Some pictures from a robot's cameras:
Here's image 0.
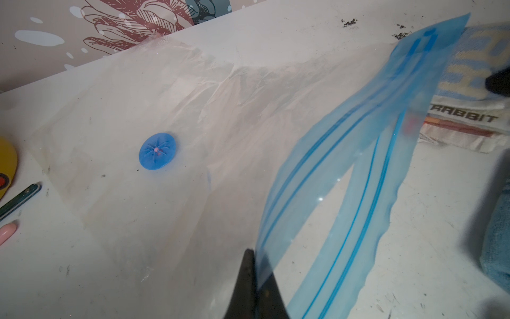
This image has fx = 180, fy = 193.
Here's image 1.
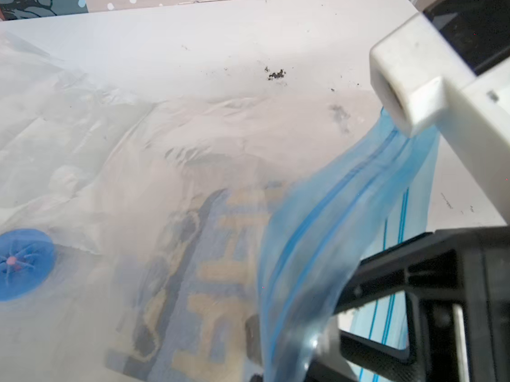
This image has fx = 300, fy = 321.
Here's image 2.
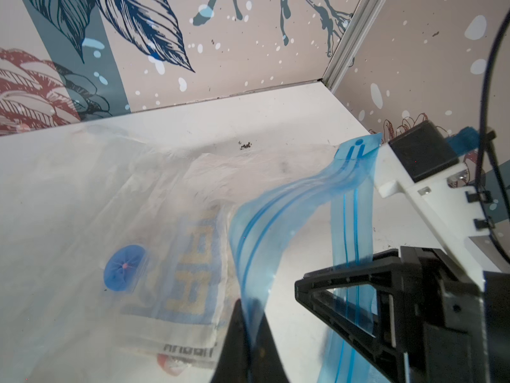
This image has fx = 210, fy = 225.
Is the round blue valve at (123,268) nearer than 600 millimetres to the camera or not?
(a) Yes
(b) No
a
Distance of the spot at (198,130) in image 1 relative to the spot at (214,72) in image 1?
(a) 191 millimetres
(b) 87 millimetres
b
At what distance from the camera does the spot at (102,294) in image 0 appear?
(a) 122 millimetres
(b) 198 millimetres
b
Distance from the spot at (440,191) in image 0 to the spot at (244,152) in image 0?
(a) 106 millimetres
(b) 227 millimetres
b
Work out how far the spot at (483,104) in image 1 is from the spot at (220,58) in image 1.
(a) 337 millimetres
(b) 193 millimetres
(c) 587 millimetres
a
